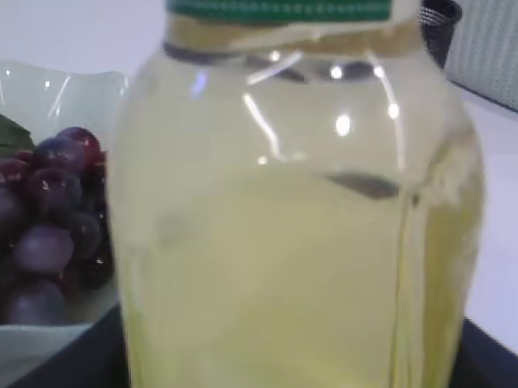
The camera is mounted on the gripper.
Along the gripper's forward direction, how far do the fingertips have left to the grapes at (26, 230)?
5.0 cm
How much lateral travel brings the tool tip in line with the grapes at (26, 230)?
8.7 cm left
